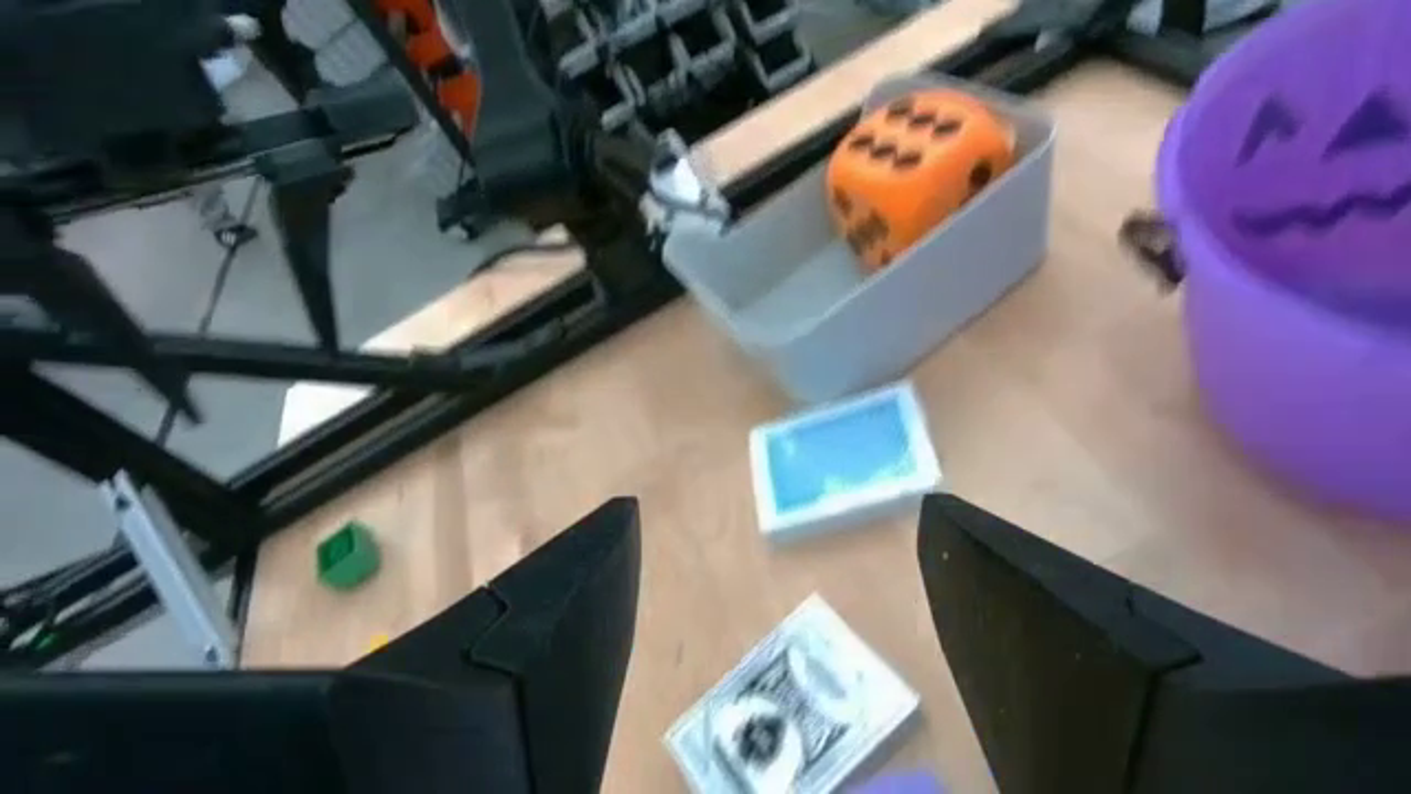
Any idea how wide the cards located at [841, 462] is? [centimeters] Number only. 9.2
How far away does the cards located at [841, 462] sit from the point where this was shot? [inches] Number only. 14.2
